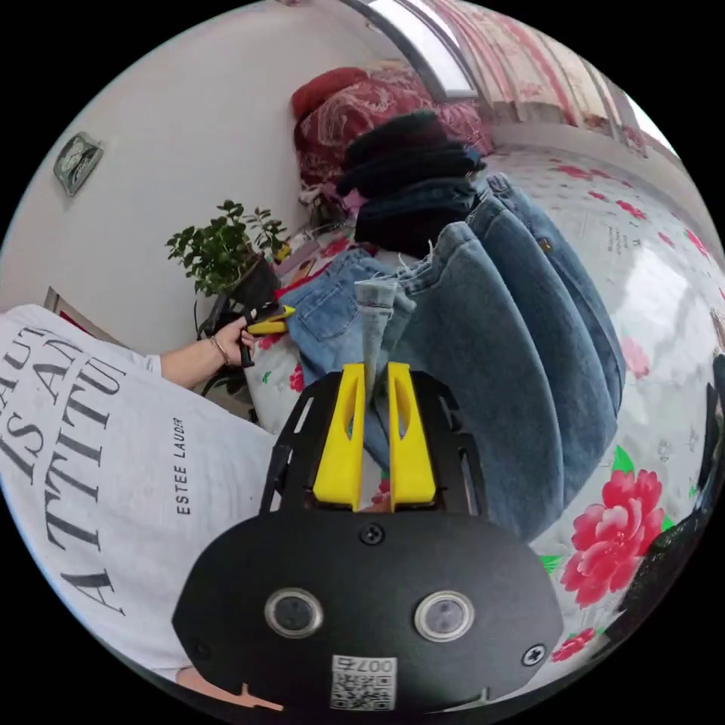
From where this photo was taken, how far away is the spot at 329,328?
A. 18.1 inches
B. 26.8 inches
A.
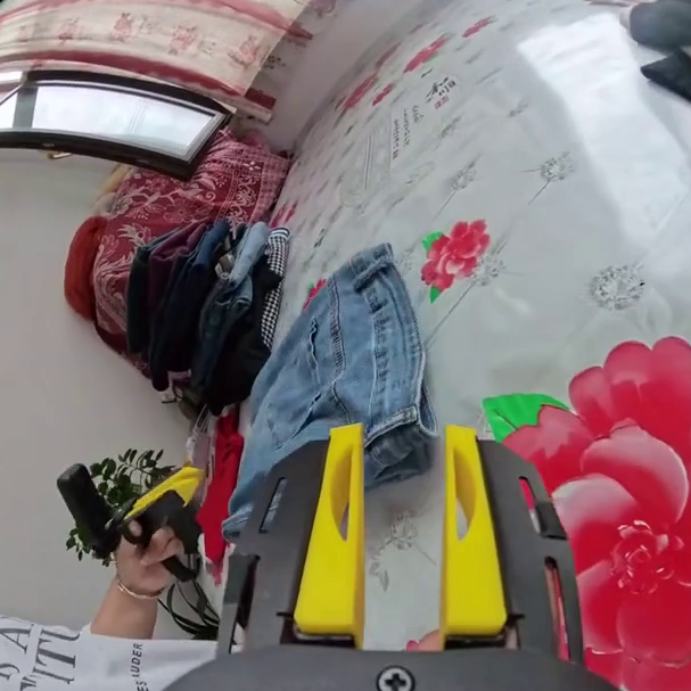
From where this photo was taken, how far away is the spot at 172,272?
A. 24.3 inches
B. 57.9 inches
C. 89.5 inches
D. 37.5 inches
A.
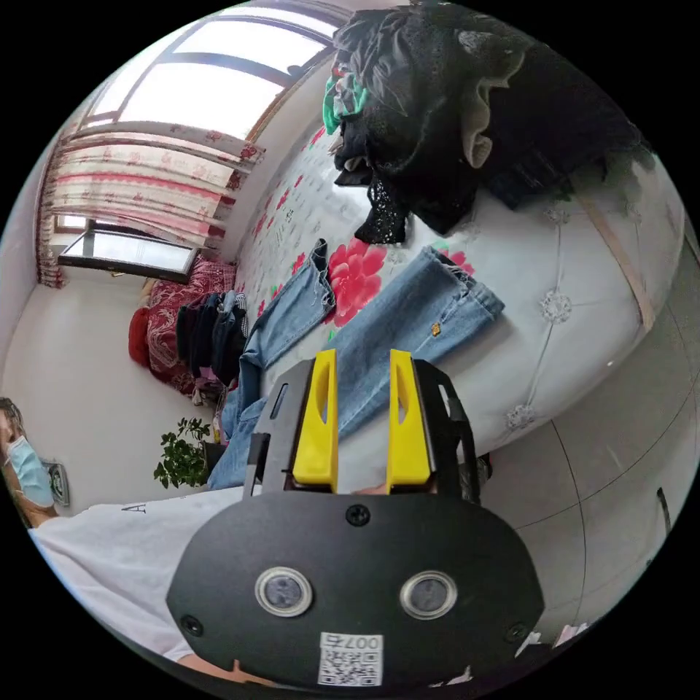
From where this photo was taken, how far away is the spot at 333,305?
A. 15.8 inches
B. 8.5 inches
A.
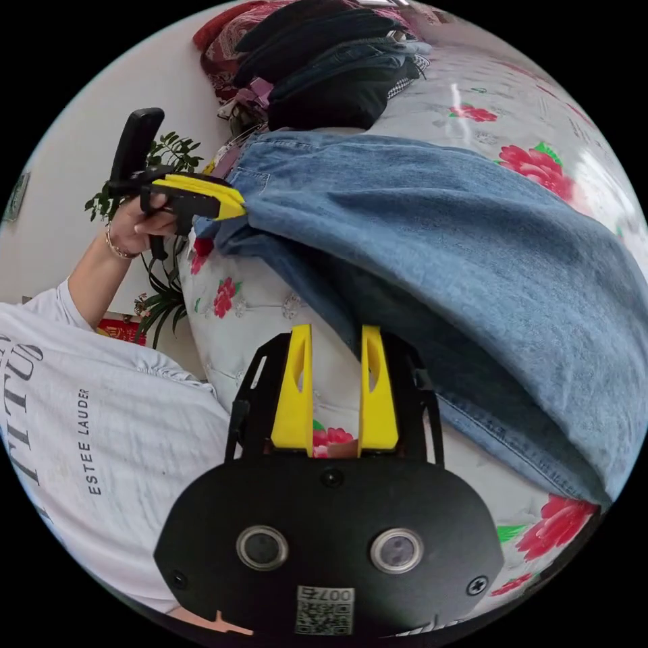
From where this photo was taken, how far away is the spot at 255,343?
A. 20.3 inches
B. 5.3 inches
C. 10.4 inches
C.
